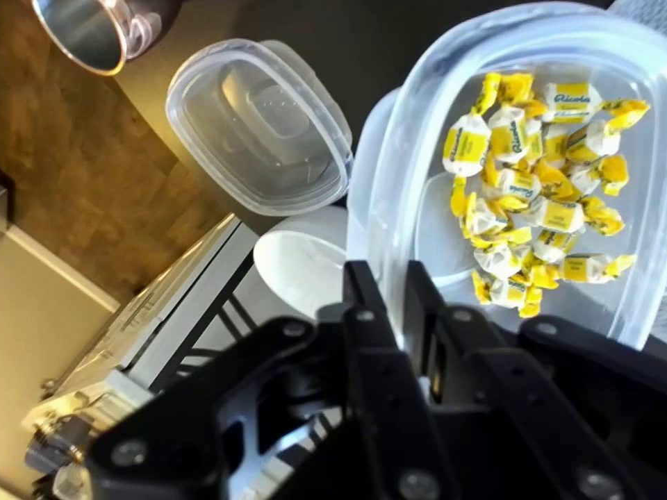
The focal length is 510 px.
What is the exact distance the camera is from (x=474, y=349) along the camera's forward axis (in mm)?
111

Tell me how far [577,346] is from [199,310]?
1.179 m

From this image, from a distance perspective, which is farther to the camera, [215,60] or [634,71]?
[215,60]

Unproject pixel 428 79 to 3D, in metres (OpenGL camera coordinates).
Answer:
(0.030, 0.055, -0.167)

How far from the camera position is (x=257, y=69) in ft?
1.472

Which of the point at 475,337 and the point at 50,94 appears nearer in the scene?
the point at 475,337

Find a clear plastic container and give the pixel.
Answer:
(266, 131)

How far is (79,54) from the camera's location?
0.402 metres

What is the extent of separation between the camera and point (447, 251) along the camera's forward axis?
0.707ft

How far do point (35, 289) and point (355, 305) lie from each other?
349.4 centimetres

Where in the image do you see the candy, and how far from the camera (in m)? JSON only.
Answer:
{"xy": [536, 194], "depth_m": 0.201}

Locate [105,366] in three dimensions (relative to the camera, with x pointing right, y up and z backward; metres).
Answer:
(-0.615, -0.314, -1.331)

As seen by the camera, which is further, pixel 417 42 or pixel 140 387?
pixel 140 387

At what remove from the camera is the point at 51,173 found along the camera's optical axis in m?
2.479

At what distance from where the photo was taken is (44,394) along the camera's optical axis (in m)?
2.873

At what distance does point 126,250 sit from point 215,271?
5.502 ft

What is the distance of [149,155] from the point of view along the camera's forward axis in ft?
6.631

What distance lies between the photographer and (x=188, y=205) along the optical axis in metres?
2.163

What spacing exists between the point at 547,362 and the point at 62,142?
2.524 metres
